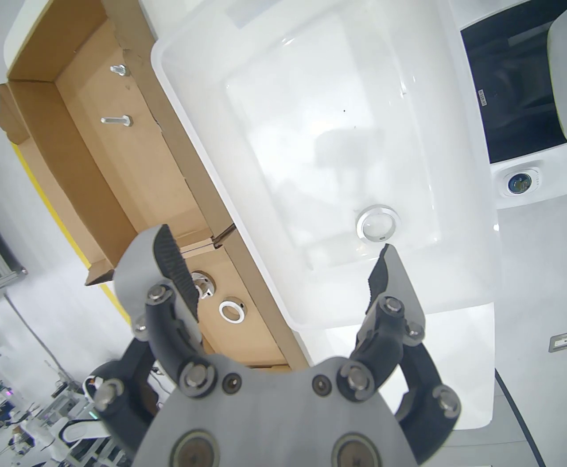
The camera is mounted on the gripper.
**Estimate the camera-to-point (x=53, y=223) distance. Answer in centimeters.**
Its depth is about 151.7 centimetres.

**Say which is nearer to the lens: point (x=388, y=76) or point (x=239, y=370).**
The closer one is point (x=239, y=370).

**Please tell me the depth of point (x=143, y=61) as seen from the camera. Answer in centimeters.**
Roughly 21.1 centimetres.

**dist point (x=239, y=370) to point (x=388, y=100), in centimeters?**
Close to 25.9 centimetres.

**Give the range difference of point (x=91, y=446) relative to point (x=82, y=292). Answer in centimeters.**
Something like 51.3 centimetres.

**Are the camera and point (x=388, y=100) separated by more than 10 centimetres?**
yes

